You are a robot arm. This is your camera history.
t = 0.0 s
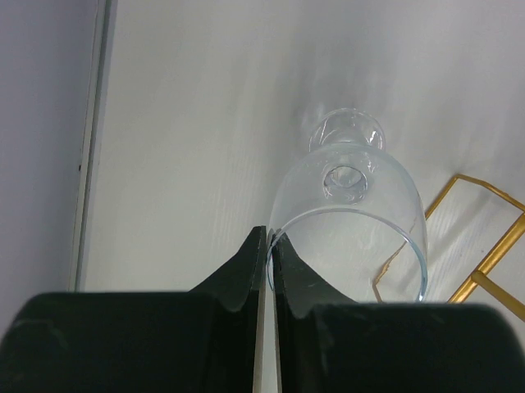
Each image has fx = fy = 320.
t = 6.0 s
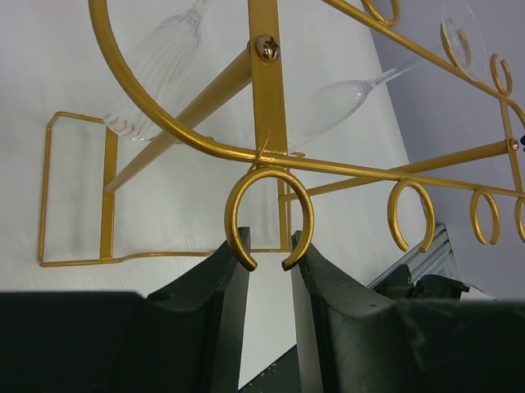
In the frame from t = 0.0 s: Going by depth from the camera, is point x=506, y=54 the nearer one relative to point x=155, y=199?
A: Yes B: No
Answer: A
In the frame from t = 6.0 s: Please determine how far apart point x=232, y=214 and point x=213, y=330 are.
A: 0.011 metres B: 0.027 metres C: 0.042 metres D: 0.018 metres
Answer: C
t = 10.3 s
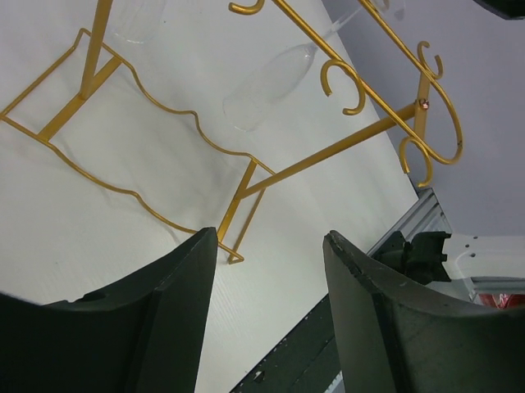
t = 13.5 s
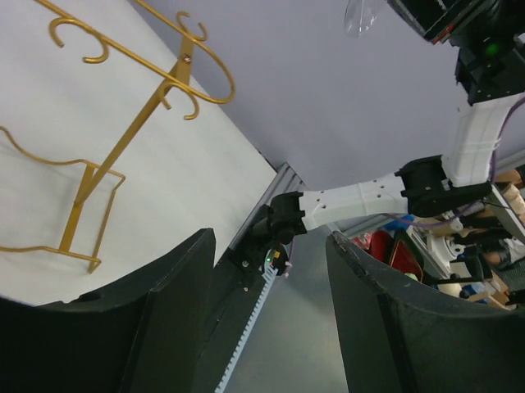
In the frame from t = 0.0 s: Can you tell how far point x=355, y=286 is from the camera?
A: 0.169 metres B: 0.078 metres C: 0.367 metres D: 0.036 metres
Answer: C
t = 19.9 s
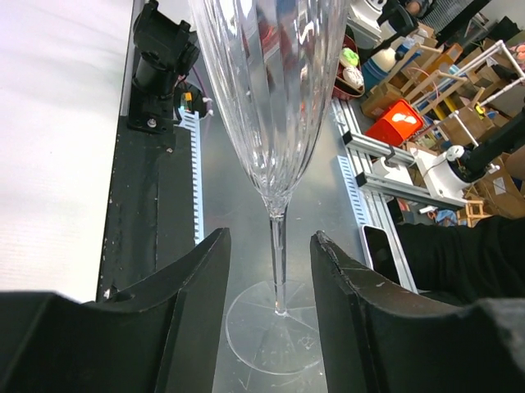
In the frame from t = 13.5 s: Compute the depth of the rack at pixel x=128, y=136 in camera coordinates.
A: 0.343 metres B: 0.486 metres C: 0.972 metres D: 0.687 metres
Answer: A
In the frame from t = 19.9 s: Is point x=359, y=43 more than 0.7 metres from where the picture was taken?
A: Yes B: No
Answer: A
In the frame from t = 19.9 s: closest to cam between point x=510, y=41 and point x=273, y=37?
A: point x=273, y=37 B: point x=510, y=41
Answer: A
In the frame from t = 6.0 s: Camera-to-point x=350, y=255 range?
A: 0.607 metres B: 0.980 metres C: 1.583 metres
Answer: A
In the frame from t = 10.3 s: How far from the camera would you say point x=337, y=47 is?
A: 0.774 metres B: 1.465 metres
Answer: A
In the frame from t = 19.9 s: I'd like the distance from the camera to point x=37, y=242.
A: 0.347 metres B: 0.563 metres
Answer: A
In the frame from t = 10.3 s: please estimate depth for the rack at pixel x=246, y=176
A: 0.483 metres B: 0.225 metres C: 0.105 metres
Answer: A
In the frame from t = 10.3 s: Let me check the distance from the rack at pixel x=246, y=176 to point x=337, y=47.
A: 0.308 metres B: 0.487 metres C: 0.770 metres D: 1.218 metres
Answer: B
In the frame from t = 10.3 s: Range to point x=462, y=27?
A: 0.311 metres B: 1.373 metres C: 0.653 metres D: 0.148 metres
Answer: C
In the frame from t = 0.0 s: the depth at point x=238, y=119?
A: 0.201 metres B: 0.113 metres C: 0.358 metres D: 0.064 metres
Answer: C
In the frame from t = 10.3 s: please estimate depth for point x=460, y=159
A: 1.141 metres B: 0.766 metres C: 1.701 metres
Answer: B
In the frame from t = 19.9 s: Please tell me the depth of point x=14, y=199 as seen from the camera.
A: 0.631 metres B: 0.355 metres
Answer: B
